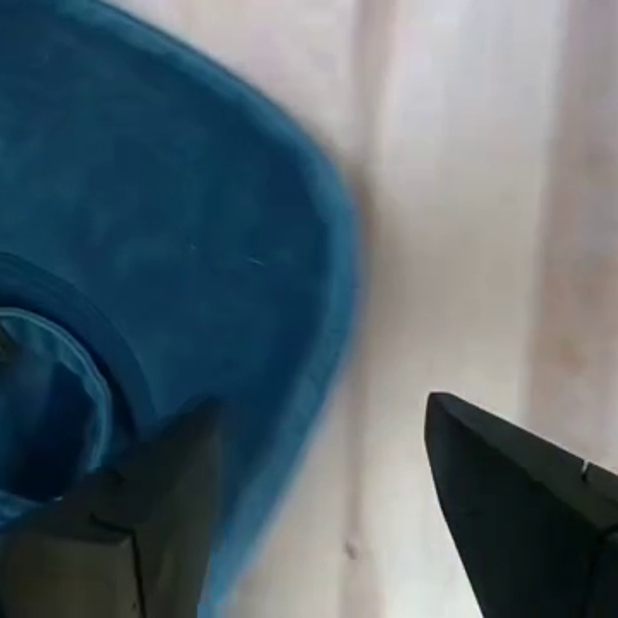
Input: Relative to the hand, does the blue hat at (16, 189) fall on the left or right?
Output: I'm going with left.
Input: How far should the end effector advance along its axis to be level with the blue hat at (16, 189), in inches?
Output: 1.9in more.
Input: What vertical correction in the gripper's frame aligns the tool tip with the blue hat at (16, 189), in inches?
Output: Move 1.5in up.
